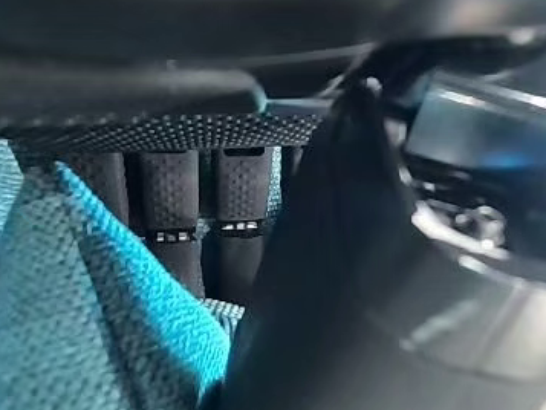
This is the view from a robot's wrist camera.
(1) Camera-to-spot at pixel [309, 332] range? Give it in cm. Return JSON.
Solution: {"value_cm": 6.8}
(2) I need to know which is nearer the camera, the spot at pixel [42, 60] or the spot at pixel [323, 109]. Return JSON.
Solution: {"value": "spot at pixel [42, 60]"}
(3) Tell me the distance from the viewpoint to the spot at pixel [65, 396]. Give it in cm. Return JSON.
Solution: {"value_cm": 6.4}
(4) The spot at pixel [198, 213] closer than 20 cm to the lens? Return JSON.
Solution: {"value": true}
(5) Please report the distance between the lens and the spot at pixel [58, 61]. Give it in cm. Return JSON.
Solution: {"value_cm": 5.8}
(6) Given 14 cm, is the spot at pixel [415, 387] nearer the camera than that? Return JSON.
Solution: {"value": true}
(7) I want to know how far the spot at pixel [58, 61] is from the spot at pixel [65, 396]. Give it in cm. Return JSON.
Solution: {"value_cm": 4.7}
